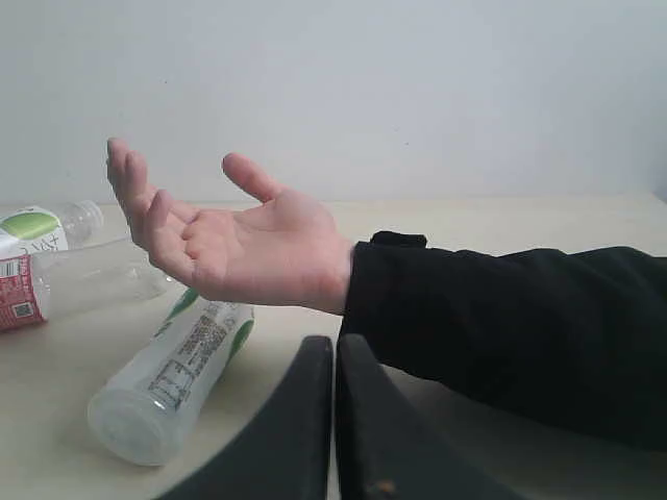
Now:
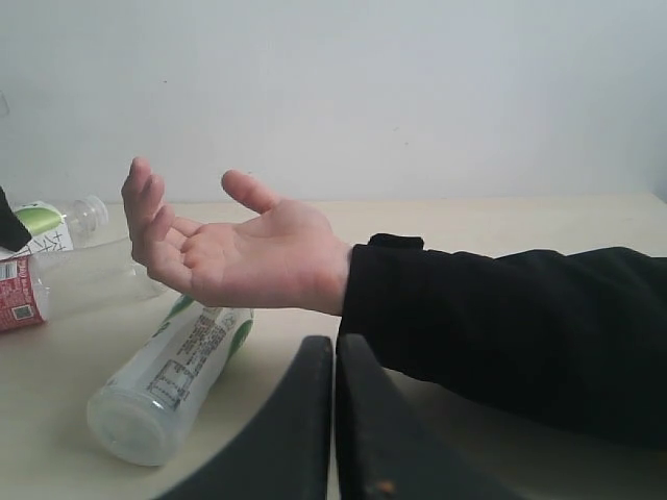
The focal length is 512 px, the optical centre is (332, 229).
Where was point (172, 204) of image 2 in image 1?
[172, 203]
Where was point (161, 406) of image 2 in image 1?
[162, 406]
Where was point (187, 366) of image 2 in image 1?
[188, 366]
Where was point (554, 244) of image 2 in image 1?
[556, 243]
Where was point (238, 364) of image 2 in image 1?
[239, 364]
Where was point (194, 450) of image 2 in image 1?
[195, 450]
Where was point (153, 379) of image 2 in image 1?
[154, 379]
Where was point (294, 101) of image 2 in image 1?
[295, 100]
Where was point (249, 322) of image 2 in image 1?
[250, 322]
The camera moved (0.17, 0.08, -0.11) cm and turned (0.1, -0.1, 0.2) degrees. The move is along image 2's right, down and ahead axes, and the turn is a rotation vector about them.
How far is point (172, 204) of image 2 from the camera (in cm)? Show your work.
In image 1: (172, 203)
Lens distortion: small
Corrected for the turn = (172, 203) rotated by (-0.1, 0.1, -0.2) degrees = (173, 204)
Shift in x = 173 - 172 = 1 px, too small to triangulate
Depth: about 69.9 cm
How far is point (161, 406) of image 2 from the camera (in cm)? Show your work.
In image 1: (162, 406)
Lens distortion: small
Corrected for the turn = (162, 406) rotated by (-0.1, 0.1, -0.2) degrees = (164, 407)
Shift in x = 164 - 161 = 3 px, too small to triangulate
Depth: about 30.5 cm
